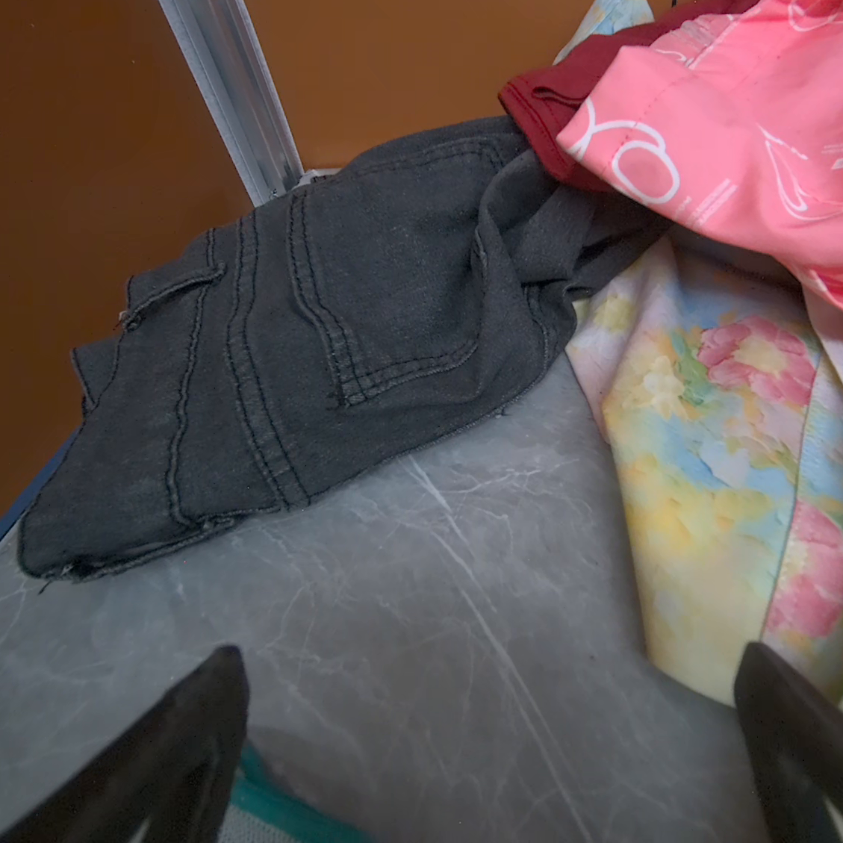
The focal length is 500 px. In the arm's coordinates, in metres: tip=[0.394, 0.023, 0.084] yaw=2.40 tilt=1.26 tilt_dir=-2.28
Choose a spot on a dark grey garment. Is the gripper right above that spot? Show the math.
Dark grey garment: pixel (349, 322)
Spot straight below the gripper: (516, 763)
Offset right in the image ≈ -0.062 m
Offset up in the image ≈ 0.137 m
Image right, in the arm's axes = (cos(yaw), sin(yaw)) = (cos(2.40), sin(2.40)) = (-0.737, 0.675)
Image up, in the arm's axes = (-sin(yaw), cos(yaw)) = (-0.675, -0.737)
Move = offset right · image right + offset up · image up = -0.062 · (-0.737, 0.675) + 0.137 · (-0.675, -0.737) = (-0.047, -0.143) m
Goal = tip + move = (0.394, 0.023) + (-0.047, -0.143) = (0.347, -0.120) m
Distance to move = √((-0.047)² + (-0.143)²) = 0.151 m
Lined up (within 0.02 m)? 0.151 ≥ 0.02, so no
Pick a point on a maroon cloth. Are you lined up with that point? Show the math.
Maroon cloth: pixel (543, 94)
Spot straight below the gripper: (516, 763)
Offset right in the image ≈ 0.030 m
Offset up in the image ≈ 0.240 m
Image right, in the arm's axes = (cos(yaw), sin(yaw)) = (cos(2.40), sin(2.40)) = (-0.737, 0.675)
Image up, in the arm's axes = (-sin(yaw), cos(yaw)) = (-0.675, -0.737)
Move = offset right · image right + offset up · image up = 0.030 · (-0.737, 0.675) + 0.240 · (-0.675, -0.737) = (-0.184, -0.157) m
Goal = tip + move = (0.394, 0.023) + (-0.184, -0.157) = (0.210, -0.134) m
Distance to move = √((-0.184)² + (-0.157)²) = 0.242 m
Lined up (within 0.02 m)? 0.242 ≥ 0.02, so no
